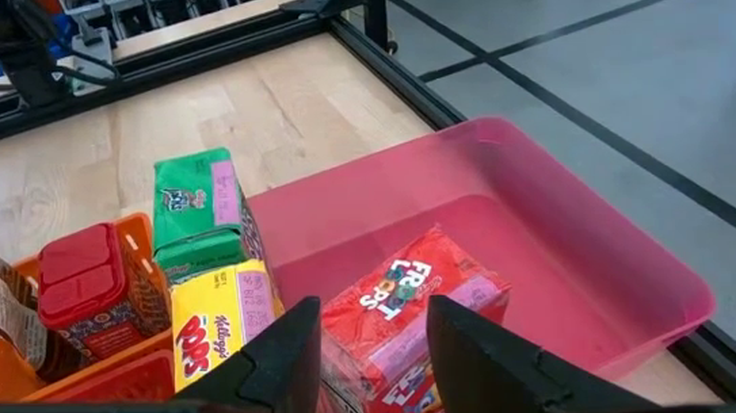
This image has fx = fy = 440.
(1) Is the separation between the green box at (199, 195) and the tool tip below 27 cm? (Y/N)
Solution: Y
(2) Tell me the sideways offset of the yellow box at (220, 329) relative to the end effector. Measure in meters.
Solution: Should be 0.050 m left.
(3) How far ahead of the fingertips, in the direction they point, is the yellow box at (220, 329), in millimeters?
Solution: Something like 39 mm.
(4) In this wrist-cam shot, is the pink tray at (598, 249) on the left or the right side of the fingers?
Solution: My answer: right.
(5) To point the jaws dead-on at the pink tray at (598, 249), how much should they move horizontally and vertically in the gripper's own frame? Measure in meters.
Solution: The in-plane displacement from the gripper axis to the pink tray at (598, 249) amounts to 0.152 m right and 0.044 m down.
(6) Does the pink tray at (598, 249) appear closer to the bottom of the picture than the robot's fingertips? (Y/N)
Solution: N.
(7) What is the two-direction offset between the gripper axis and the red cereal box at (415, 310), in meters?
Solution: It's 0.019 m right and 0.022 m down in the gripper's frame.
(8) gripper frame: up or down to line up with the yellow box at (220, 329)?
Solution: To aim directly at the yellow box at (220, 329), the end effector must shift, in its own frame, down.
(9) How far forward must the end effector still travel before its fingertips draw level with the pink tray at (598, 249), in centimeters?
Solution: 15.2 cm more.
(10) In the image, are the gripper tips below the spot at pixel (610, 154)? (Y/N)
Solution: Y.
